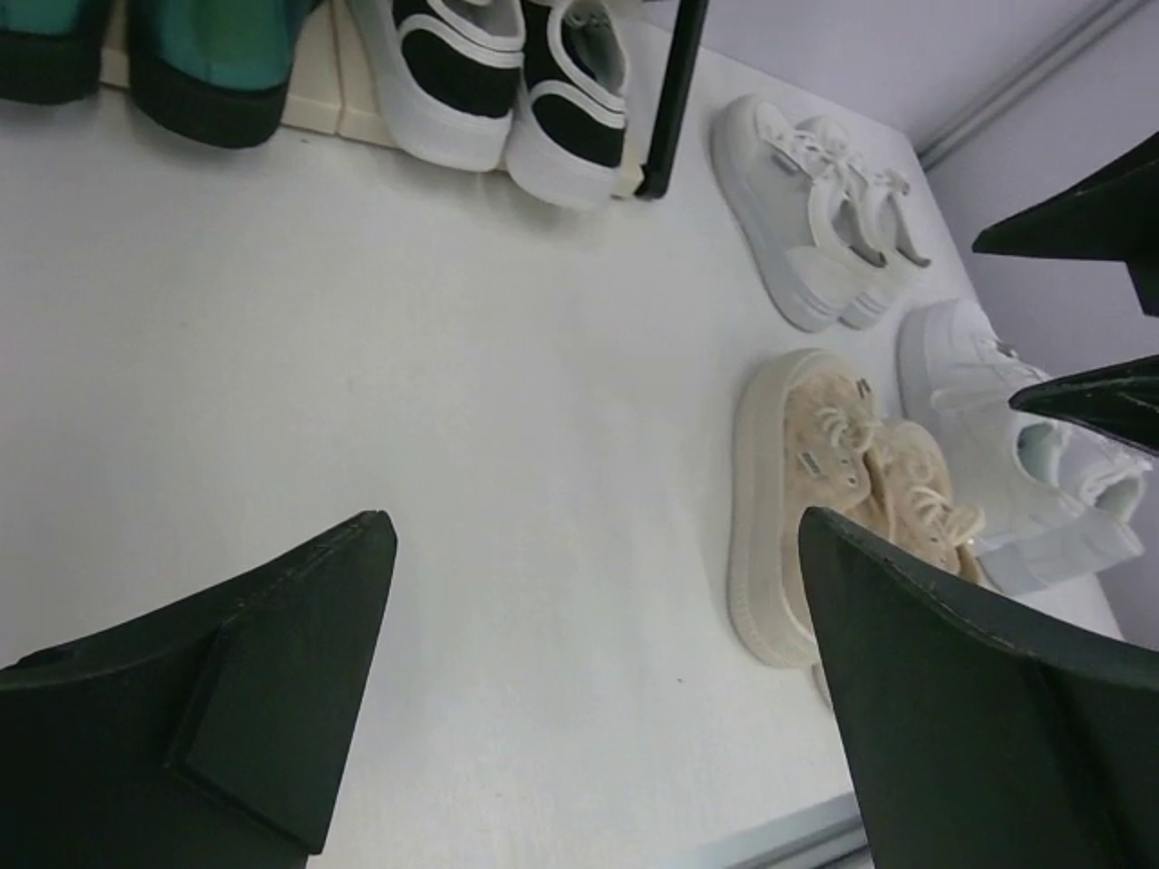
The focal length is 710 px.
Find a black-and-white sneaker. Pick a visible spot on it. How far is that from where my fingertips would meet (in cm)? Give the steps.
Where the fingertips would meet: at (593, 526), depth ≈ 14.9 cm
Black-and-white sneaker: at (444, 58), depth ≈ 39.0 cm
Forward = object depth - fingertip depth = 39.0 - 14.9 = 24.1 cm
Right of the fingertips ≈ -8.1 cm
Down from the fingertips ≈ -22.9 cm
Straight-line distance = sqrt(forward^2 + right^2 + down^2) = sqrt(24.1^2 + (-8.1)^2 + (-22.9)^2) = 34.2 cm
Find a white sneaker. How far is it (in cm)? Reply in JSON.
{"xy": [960, 375], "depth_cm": 63.3}
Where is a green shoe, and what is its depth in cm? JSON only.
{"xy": [210, 62], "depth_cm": 32.8}
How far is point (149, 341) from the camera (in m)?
0.343
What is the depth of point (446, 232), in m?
0.464
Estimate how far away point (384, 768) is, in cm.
32.5
